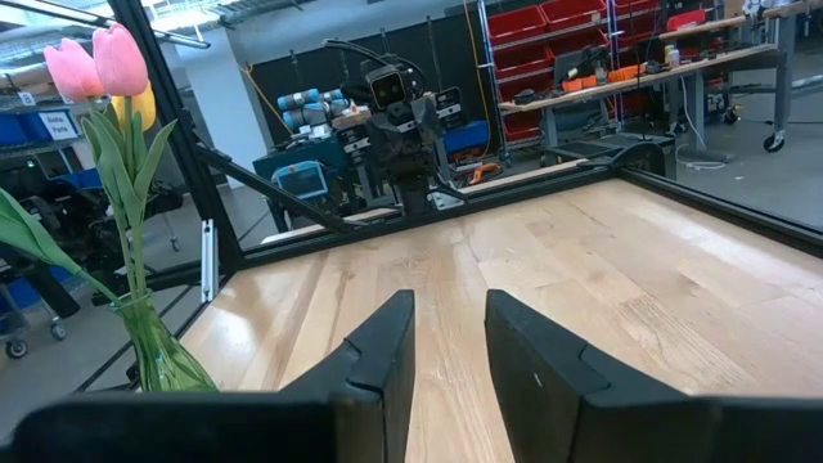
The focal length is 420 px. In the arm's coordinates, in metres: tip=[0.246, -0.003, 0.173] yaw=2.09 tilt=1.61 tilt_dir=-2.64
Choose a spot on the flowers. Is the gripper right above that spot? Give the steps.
Flowers: at (95, 64)
Going straight down, the gripper lands: below the picture
Offset right in the picture ≈ -0.216 m
Offset up in the picture ≈ 0.227 m
Picture right, in the arm's axes = (cos(yaw), sin(yaw)) = (cos(2.09), sin(2.09)) = (-0.496, 0.868)
Picture up, in the arm's axes = (-sin(yaw), cos(yaw)) = (-0.868, -0.496)
Move = offset right × picture right + offset up × picture up = -0.216 × (-0.496, 0.868) + 0.227 × (-0.868, -0.496) = (-0.090, -0.300) m
Target = tip + move = (0.246, -0.003) + (-0.090, -0.300) = (0.156, -0.303) m
Length of the move = √((-0.090)² + (-0.300)²) = 0.313 m
Lined up (within 0.02 m)? 0.313 ≥ 0.02, so no
